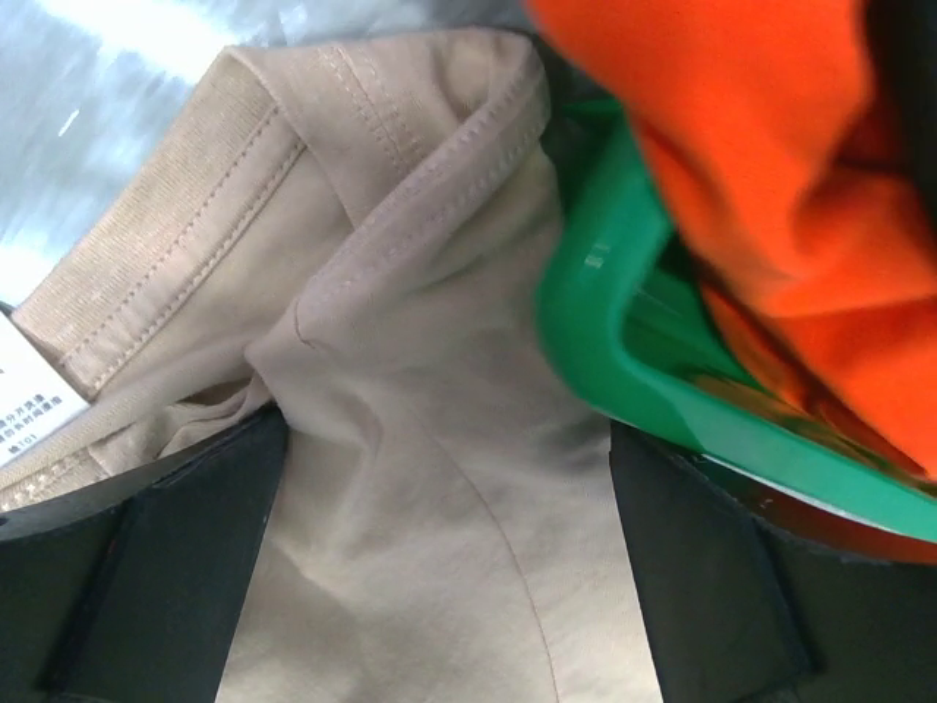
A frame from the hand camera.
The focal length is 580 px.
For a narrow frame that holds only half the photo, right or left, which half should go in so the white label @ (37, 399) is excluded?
Right

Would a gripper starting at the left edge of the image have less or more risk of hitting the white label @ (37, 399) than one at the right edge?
More

